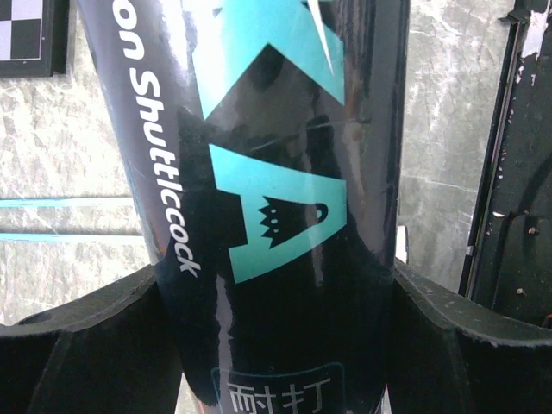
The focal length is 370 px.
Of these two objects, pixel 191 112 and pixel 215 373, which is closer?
pixel 191 112

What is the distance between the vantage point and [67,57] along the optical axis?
0.364 metres

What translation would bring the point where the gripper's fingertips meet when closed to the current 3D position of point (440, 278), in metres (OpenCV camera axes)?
(0.111, 0.032, 0.104)

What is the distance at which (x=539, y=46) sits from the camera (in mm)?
229

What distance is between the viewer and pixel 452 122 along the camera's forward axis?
24.9 cm

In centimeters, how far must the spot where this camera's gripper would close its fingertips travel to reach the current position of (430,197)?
15.1

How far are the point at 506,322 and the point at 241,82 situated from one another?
7.2 centimetres

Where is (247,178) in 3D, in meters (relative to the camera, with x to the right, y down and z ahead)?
(-0.005, -0.005, 0.070)

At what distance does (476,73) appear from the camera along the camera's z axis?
0.799 feet

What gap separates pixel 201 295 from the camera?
8.4 cm

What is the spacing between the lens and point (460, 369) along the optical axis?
0.067 metres

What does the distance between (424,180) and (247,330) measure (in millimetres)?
210

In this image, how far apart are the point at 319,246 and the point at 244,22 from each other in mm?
44

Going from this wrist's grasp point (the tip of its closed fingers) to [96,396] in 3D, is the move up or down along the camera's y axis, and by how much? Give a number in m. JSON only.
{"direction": "down", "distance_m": 0.020}

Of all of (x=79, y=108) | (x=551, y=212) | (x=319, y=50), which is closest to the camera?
(x=319, y=50)

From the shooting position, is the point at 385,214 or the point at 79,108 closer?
the point at 385,214

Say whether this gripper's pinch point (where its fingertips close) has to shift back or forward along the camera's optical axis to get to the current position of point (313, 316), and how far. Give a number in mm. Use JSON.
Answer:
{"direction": "back", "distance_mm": 67}

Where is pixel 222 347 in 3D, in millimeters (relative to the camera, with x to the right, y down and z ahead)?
(-13, 33, 88)

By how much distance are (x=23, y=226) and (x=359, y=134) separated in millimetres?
412

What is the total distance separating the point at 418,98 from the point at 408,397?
0.703ft

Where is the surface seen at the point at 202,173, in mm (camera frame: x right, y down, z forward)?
(-14, -6, 71)

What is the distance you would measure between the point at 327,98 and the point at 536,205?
0.755ft

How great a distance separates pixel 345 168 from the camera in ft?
0.239

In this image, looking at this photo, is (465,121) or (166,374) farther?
(465,121)

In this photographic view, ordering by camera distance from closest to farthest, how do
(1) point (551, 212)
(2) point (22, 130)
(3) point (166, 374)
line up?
1. (3) point (166, 374)
2. (1) point (551, 212)
3. (2) point (22, 130)

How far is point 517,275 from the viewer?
22.9cm

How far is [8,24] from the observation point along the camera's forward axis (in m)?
0.360
